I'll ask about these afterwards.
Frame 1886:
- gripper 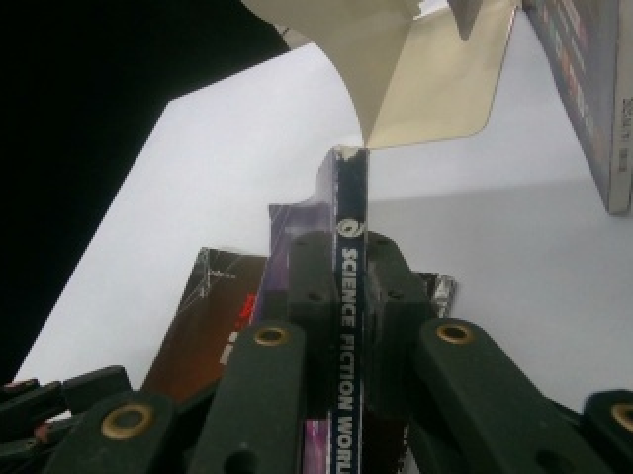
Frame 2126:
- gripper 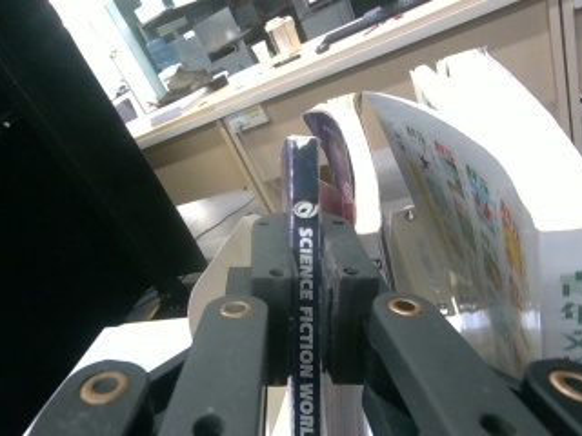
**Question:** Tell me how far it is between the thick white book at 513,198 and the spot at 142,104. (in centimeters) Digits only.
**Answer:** 466.5

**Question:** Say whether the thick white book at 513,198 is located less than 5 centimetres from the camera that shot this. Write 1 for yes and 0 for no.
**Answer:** 0

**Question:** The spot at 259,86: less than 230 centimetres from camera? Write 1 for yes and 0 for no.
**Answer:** 1

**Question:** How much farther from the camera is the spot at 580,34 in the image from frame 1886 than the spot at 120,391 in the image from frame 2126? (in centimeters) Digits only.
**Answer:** 12.3

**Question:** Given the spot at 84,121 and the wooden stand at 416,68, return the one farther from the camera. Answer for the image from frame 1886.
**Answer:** spot at 84,121

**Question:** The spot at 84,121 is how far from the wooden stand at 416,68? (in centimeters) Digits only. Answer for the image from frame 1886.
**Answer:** 124.7

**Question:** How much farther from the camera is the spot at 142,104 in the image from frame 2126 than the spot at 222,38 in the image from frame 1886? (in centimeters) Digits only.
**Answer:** 277.9

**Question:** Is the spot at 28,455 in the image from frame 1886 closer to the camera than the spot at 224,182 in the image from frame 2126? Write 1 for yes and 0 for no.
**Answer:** 1

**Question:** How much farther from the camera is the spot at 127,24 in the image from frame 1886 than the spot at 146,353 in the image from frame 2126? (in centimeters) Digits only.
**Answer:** 80.6

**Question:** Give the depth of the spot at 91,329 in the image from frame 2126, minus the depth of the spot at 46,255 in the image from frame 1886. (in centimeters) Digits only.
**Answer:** 33.1

